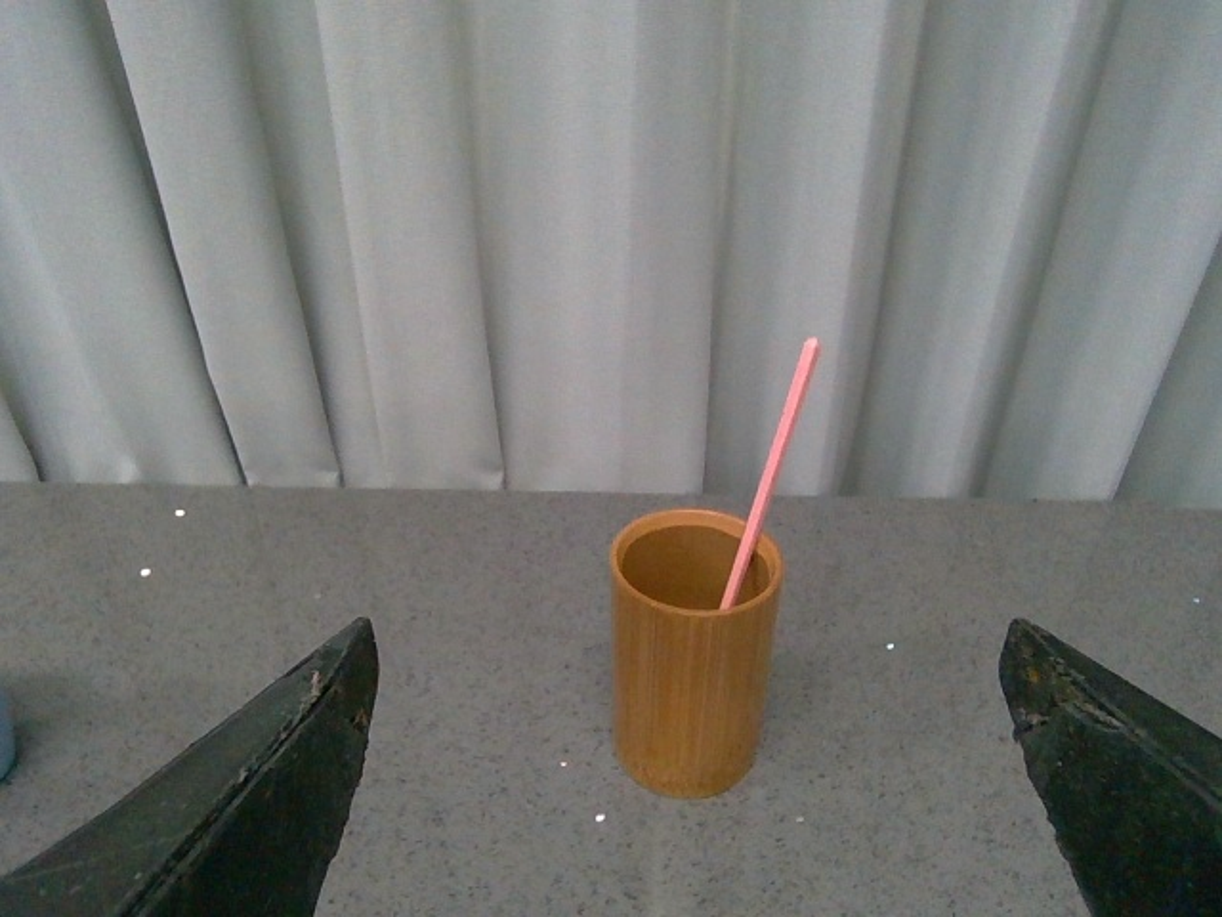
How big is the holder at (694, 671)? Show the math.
Physical size ~ 14.7 cm
Edge pixels: (696, 511), (696, 795)
Apparent size = 795 - 511 = 284 px
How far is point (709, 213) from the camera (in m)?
0.547
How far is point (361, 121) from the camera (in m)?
0.487
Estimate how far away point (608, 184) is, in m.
0.520
